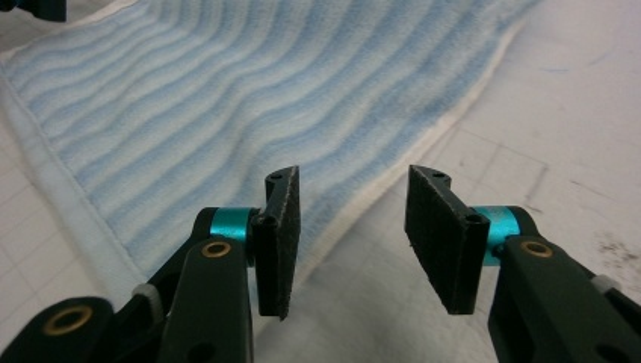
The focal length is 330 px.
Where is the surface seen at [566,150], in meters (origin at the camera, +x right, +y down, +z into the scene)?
(0.107, -0.013, 0.141)

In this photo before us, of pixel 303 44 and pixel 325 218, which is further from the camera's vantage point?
pixel 303 44

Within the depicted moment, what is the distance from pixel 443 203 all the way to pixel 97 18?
297 millimetres

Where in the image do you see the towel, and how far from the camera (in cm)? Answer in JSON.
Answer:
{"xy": [227, 97], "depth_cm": 18.1}

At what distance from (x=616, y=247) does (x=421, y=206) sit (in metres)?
0.08

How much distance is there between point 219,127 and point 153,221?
0.06 m

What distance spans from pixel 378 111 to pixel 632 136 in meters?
0.11

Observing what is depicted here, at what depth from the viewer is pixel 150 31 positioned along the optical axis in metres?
0.23

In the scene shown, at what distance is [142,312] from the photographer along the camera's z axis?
63mm

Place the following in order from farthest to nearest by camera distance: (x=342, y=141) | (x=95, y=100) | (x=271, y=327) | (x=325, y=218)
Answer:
(x=95, y=100)
(x=342, y=141)
(x=325, y=218)
(x=271, y=327)

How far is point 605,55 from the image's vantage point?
173mm

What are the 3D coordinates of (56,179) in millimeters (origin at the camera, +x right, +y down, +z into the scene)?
(-131, -1, 162)

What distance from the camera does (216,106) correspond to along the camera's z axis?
0.18m

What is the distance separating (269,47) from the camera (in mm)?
202

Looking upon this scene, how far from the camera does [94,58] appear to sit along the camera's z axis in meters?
0.22

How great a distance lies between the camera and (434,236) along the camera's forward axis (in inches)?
3.20

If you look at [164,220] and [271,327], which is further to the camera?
[164,220]

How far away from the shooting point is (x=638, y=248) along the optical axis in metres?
0.12
